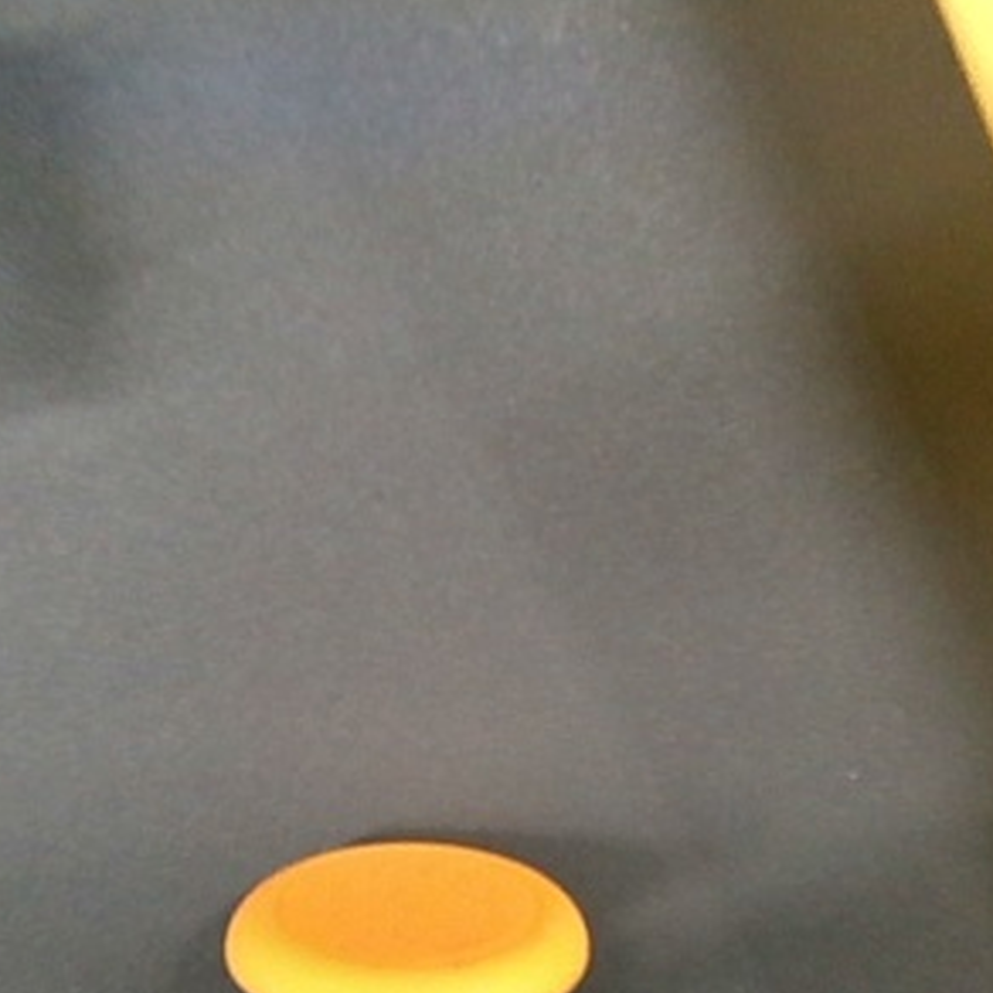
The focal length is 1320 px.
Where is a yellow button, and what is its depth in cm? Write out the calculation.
Location: (402, 947)
Endpoints: (226, 952), (586, 952)
Span in the image = 586 − 226 = 360 px
Actual span ≈ 3.9 cm
Distance = focal length × actual span / span in the image = 1320 × 3.9 / 360 = 14.3 cm
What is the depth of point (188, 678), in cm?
15.7
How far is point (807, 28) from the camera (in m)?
0.142
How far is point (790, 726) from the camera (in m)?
0.161
